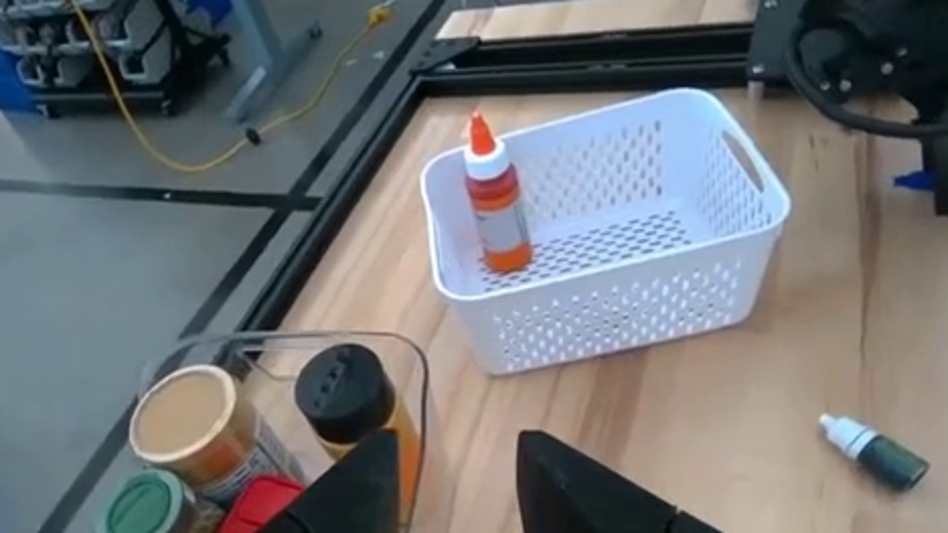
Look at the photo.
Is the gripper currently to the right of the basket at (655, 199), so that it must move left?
no

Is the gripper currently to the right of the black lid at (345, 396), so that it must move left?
yes

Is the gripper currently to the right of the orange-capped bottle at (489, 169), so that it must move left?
no

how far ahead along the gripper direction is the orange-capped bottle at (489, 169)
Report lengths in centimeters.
The orange-capped bottle at (489, 169) is 33.6 cm ahead.

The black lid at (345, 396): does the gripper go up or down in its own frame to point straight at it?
Shift down.

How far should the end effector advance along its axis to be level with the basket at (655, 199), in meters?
About 0.381 m, forward only.

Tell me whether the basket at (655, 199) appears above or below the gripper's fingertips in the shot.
The basket at (655, 199) appears above the gripper's fingertips in the shot.

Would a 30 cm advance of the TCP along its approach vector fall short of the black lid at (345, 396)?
no

